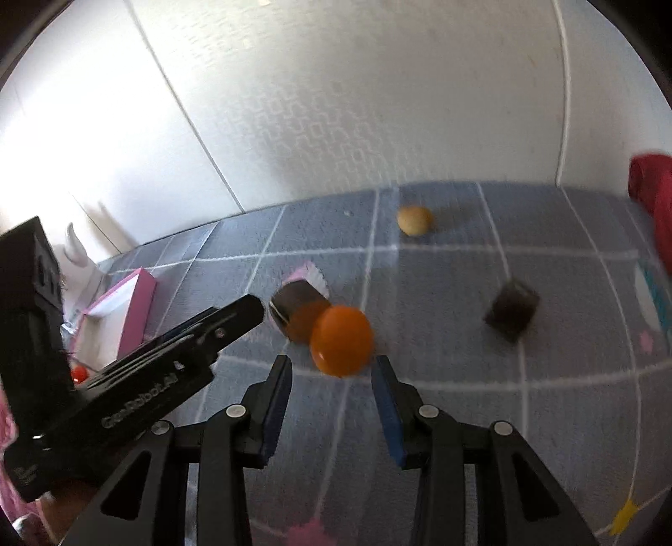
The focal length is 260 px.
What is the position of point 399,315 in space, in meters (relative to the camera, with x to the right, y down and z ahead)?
(0.045, 0.014, 0.164)

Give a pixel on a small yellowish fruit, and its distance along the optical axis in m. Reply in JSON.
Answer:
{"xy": [414, 219], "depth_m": 0.187}

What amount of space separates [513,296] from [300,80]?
240mm

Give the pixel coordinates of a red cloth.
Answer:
(655, 198)

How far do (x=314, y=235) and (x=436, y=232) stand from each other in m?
0.111

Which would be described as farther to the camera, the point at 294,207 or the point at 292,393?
the point at 294,207

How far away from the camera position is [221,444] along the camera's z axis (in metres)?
0.061

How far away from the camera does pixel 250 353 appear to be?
18.2 cm

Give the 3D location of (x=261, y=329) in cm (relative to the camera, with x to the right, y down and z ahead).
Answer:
(-5.3, 2.7, 19.2)

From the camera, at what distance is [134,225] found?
1.210ft

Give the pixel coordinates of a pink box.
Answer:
(126, 311)

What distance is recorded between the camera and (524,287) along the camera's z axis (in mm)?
116

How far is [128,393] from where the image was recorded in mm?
62

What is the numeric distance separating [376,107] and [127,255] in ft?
1.680

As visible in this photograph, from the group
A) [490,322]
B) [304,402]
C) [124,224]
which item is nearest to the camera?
[490,322]

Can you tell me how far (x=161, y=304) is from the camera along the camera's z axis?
25.8 centimetres

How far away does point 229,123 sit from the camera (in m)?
0.217

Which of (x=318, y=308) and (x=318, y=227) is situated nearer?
(x=318, y=308)

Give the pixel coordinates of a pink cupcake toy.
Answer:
(311,275)

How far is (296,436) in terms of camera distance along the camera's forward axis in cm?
13.6

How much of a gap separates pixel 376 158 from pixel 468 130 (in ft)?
0.325

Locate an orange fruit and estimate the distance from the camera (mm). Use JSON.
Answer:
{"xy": [341, 340], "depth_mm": 135}
